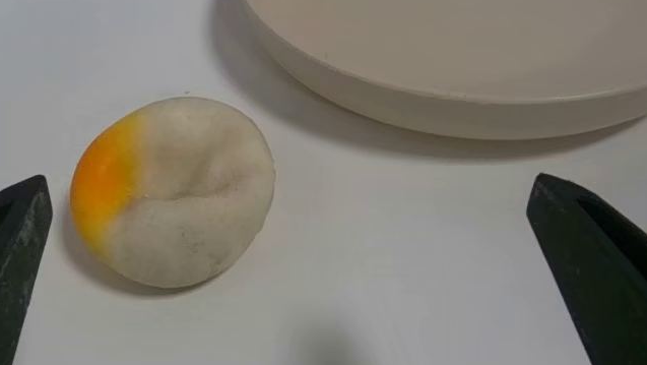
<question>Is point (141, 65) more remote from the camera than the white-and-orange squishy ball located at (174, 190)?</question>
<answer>Yes.</answer>
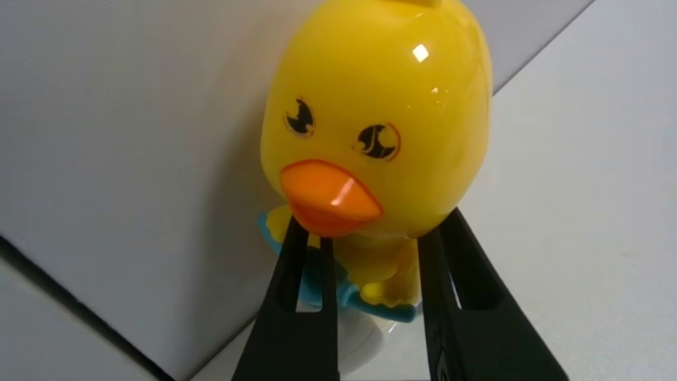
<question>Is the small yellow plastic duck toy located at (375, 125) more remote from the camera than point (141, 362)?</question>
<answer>No.</answer>
